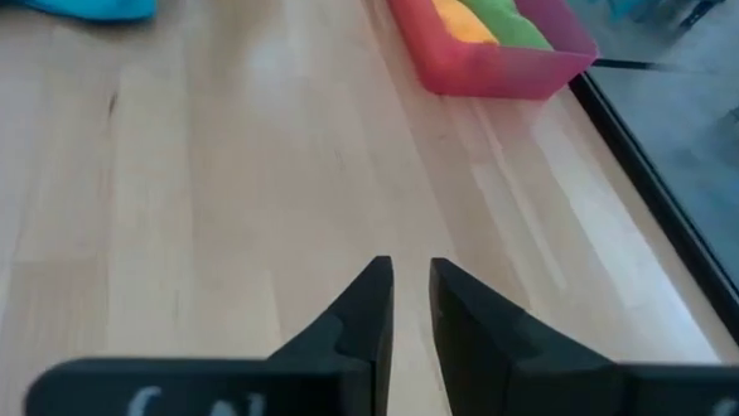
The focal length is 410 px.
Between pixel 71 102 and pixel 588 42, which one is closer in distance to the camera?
pixel 71 102

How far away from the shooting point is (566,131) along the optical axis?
45.9cm

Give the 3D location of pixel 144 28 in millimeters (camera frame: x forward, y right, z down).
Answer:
(350, -192, -153)

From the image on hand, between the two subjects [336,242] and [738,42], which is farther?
[738,42]

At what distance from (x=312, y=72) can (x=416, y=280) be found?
21.5cm

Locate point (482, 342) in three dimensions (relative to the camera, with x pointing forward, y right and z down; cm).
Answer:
(6.7, 1.9, 2.2)

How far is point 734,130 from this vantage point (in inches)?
103.59

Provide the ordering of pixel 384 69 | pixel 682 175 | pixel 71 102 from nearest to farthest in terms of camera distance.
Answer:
pixel 71 102, pixel 384 69, pixel 682 175

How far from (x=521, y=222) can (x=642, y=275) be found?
0.127 metres

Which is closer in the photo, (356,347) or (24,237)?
(356,347)

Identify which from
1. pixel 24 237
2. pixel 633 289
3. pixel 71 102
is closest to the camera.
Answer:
pixel 24 237

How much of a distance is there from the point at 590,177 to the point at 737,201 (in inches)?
98.33

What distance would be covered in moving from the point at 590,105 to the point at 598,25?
292.6cm

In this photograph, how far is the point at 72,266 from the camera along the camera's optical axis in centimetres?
23.4

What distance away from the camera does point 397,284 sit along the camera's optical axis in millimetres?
292

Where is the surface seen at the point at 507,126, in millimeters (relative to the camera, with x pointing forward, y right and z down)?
(429, 144, -84)

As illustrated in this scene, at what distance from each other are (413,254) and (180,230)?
162mm

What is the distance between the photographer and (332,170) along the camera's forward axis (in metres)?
0.329

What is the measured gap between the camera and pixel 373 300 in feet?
0.267

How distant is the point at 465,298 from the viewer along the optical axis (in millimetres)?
81

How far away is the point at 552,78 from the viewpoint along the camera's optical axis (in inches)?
17.34

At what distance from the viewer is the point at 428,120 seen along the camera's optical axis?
0.397 meters

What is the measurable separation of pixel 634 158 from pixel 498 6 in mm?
223
